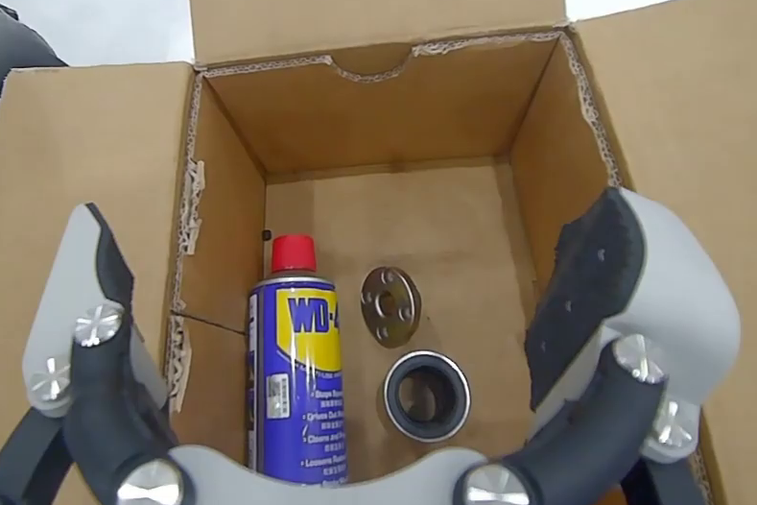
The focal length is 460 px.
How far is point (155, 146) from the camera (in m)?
0.263
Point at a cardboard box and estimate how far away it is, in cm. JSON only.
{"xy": [404, 114], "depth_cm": 33.9}
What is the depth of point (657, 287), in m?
0.072
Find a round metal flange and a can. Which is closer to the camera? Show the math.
Round metal flange: at (391, 304), depth ~ 34.6 cm
Can: at (297, 427), depth ~ 28.0 cm
Depths: 28.0 < 34.6
Answer: can
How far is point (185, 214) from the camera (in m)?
0.255
